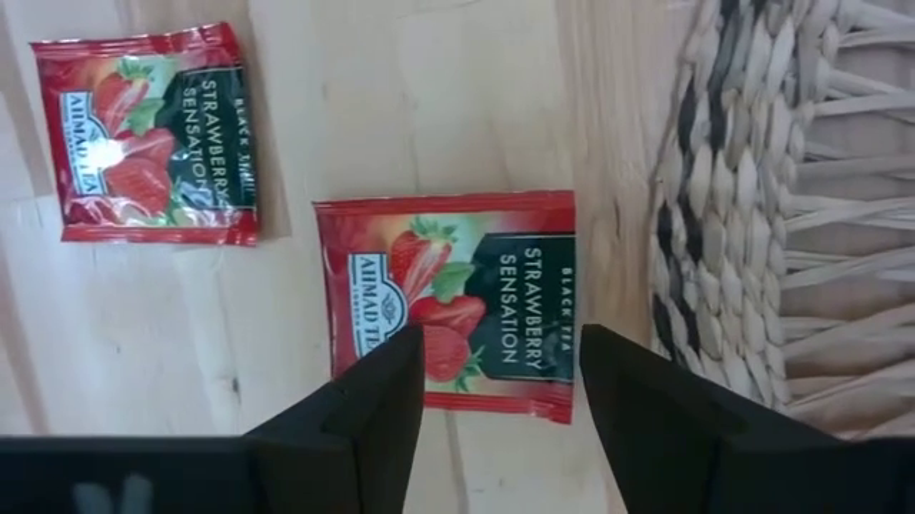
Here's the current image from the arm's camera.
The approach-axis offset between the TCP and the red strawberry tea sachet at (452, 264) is 2.8 centimeters.
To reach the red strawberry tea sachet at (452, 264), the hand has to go left.
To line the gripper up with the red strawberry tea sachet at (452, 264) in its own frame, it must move 0.8 centimeters up.
